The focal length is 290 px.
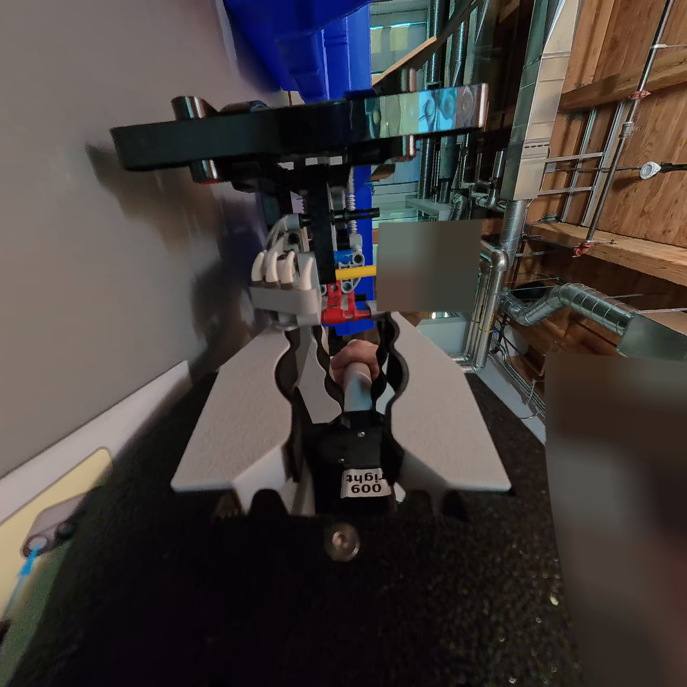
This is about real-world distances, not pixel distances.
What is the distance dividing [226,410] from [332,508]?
24.4 cm

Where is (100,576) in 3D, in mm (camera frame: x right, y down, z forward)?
(-41, 39, 49)

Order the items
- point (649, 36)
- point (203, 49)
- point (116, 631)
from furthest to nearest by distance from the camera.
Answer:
point (649, 36)
point (203, 49)
point (116, 631)

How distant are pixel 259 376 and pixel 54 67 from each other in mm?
85

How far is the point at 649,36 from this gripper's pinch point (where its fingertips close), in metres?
4.302

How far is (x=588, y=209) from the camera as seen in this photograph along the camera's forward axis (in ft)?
10.270

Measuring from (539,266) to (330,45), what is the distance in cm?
460.4

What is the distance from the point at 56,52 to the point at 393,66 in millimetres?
967

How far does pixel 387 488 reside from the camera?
0.226 metres

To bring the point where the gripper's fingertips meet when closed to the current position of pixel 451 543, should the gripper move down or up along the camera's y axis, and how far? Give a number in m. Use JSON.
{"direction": "down", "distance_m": 0.049}

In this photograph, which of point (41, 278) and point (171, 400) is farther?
point (171, 400)

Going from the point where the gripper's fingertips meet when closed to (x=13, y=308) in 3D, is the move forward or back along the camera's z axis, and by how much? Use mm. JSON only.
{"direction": "back", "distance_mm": 101}

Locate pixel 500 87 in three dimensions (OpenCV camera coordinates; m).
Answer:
(2.340, -3.805, 4.290)

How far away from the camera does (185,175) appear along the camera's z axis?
112 mm

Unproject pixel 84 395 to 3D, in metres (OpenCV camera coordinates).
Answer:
(-0.058, 0.012, 0.064)

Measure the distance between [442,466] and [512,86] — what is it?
224.95 inches

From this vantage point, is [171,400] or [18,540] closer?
[18,540]

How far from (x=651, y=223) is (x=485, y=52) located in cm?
358.5

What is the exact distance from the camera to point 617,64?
2.730 m

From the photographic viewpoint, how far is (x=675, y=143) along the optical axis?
2307 millimetres

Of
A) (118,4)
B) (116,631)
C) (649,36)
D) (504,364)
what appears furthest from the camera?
(504,364)

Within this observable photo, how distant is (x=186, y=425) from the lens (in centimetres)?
7.6

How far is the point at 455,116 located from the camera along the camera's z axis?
73 mm

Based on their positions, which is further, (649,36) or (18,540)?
(649,36)

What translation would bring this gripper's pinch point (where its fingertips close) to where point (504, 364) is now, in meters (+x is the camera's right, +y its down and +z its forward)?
(2.225, 0.303, 3.826)

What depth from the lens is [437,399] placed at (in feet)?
0.277

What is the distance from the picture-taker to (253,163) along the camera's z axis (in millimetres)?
83
